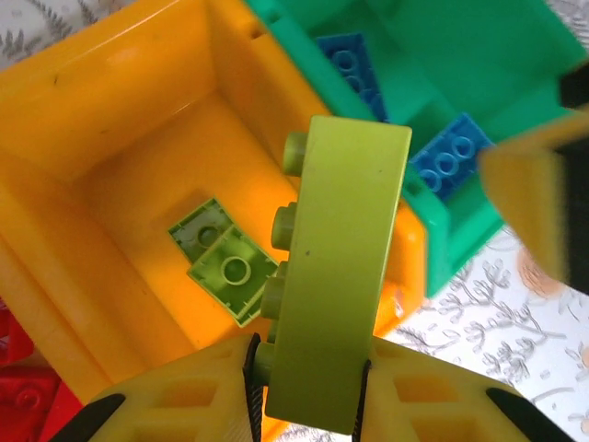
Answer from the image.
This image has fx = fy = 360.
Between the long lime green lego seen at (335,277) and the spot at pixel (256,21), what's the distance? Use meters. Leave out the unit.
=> 0.118
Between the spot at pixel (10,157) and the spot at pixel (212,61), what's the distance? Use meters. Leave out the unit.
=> 0.100
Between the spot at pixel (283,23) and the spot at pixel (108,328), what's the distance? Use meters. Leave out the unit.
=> 0.130
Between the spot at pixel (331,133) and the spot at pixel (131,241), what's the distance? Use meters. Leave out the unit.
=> 0.161
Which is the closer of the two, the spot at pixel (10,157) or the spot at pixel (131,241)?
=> spot at pixel (10,157)
